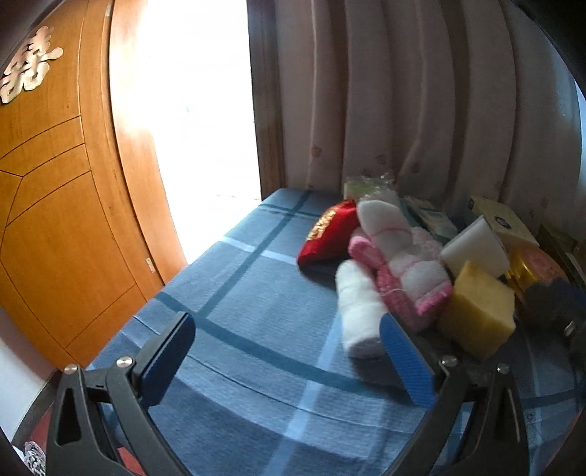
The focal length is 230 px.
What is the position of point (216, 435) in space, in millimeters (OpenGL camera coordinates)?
(-42, -110, -95)

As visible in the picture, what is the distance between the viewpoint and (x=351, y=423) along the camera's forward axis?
100 millimetres

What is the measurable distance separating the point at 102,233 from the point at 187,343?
0.987 m

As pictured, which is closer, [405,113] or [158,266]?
[405,113]

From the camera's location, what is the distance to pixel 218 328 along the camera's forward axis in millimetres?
164

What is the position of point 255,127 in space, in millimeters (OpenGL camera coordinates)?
(-64, 251, -406)

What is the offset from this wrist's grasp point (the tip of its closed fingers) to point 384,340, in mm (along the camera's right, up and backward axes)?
(49, -10, 32)

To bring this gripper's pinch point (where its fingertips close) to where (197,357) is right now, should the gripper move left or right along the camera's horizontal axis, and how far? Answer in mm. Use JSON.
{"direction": "left", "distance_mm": 65}

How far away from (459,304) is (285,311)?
0.455 ft

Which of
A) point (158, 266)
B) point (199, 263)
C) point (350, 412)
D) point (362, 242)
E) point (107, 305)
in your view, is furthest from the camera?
point (158, 266)

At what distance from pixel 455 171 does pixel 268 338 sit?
0.360m

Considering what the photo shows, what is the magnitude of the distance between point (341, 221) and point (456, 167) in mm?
251

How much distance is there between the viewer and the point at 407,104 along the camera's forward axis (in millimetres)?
245

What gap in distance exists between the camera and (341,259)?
22.8cm

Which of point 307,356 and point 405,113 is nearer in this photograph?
point 307,356

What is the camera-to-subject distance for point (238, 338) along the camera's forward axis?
0.515ft

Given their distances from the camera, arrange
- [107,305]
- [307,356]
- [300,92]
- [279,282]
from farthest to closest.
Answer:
[107,305], [300,92], [279,282], [307,356]

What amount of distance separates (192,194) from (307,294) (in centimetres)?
121.4

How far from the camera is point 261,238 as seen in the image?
0.883 feet

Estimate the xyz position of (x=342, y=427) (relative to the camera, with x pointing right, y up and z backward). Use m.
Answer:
(0.033, -0.104, -0.098)

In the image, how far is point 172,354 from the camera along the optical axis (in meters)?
0.078

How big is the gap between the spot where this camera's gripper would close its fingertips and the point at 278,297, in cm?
6.1

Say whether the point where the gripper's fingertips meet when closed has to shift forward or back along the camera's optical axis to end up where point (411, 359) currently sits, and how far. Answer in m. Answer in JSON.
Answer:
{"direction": "back", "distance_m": 0.059}

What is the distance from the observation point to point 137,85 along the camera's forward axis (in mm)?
651

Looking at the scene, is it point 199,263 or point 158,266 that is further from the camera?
point 158,266

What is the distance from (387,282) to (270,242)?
148mm

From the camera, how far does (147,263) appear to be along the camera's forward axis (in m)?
1.009
